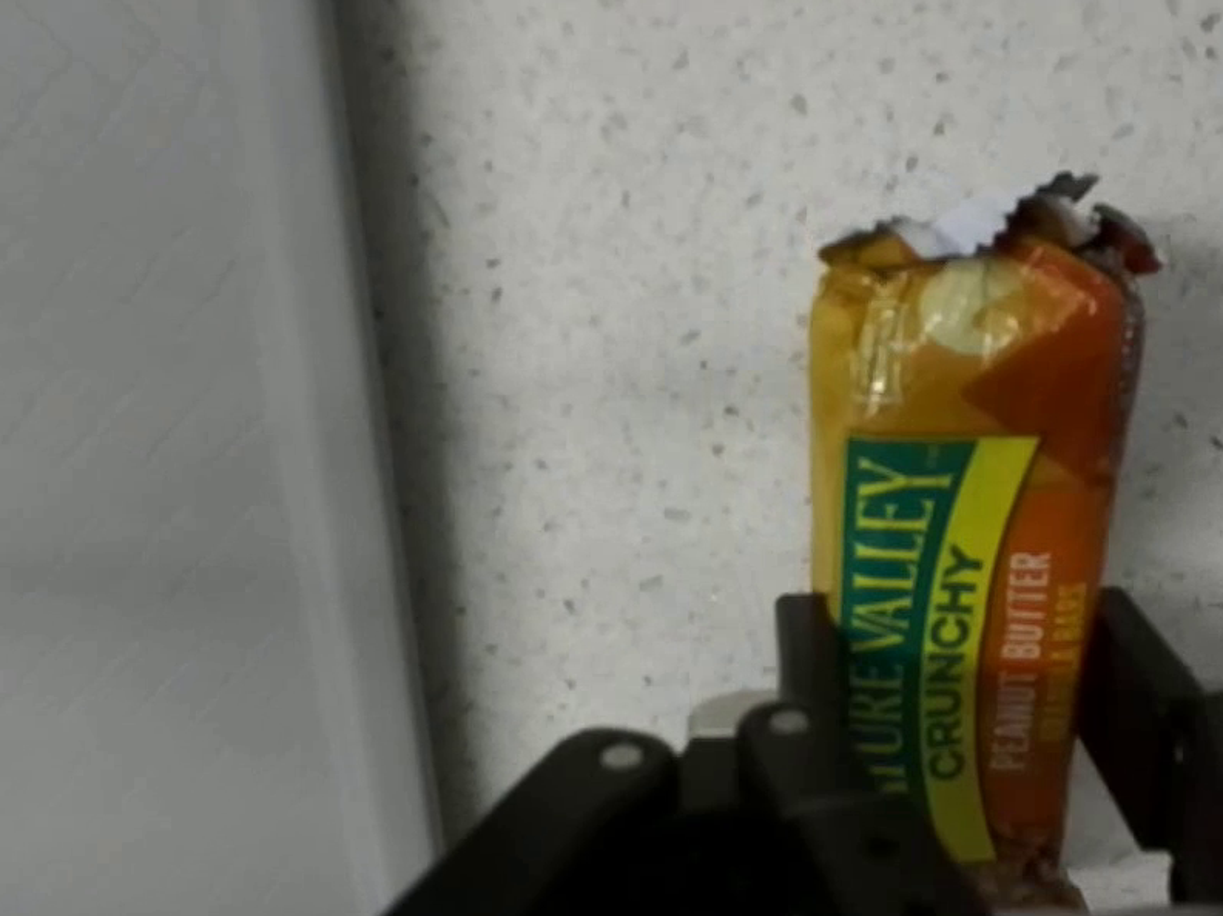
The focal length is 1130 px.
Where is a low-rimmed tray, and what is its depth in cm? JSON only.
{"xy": [31, 557], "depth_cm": 18.5}
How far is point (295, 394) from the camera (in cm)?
16.1
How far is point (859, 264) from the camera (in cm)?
13.6
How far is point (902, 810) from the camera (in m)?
0.101
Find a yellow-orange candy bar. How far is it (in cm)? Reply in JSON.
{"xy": [963, 526], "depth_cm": 14.2}
